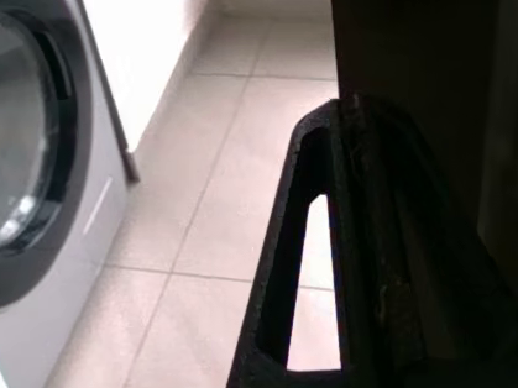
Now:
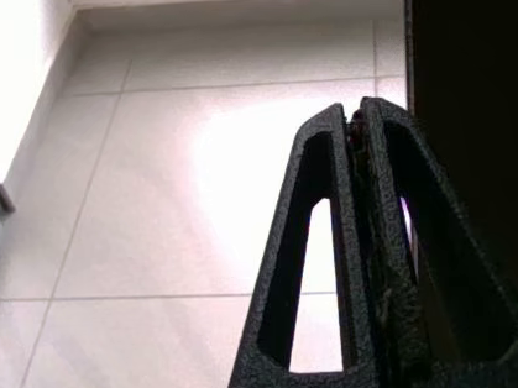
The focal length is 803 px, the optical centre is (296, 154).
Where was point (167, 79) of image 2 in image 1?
[300, 68]
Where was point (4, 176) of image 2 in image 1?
[134, 146]
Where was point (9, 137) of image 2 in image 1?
[142, 110]
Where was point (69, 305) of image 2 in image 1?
[189, 281]
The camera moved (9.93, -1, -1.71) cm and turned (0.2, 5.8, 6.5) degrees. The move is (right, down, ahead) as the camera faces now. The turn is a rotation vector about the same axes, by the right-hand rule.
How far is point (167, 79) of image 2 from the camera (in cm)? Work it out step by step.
Same point in image 1: (300, 68)
Lens distortion: small
Corrected for the turn = (300, 68) rotated by (-0.2, -5.8, -6.5) degrees = (209, 75)
Shift in x = 209 - 167 = 42 px
Pixels from centre = 209 - 296 = -87 px
Depth = (focal length * move right - pixels from centre * move ahead) / shift = (803 * 9.93 - (-87) * (-1.71)) / 42 = (7973.79 - 148.77) / 42 = 7825.02 / 42 = 186.3 cm
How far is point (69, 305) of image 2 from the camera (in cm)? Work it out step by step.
Same point in image 1: (189, 281)
Lens distortion: small
Corrected for the turn = (189, 281) rotated by (-0.2, -5.8, -6.5) degrees = (121, 302)
Shift in x = 121 - 69 = 52 px
Pixels from centre = 121 - 296 = -175 px
Depth = (focal length * move right - pixels from centre * move ahead) / shift = (803 * 9.93 - (-175) * (-1.71)) / 52 = (7973.79 - 299.25) / 52 = 7674.54 / 52 = 147.6 cm
